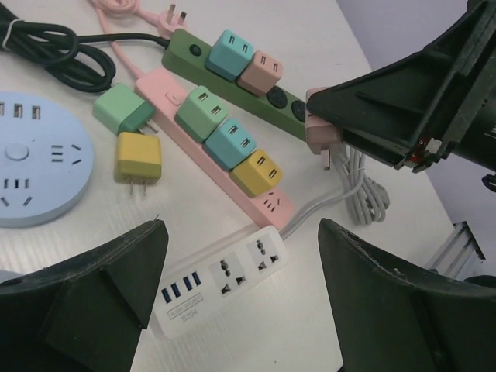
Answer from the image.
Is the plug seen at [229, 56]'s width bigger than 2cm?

yep

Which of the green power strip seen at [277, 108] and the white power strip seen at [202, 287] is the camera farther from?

the green power strip

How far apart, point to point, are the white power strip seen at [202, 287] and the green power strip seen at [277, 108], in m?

approx. 0.258m

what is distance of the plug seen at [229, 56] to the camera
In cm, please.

approx. 34.5cm

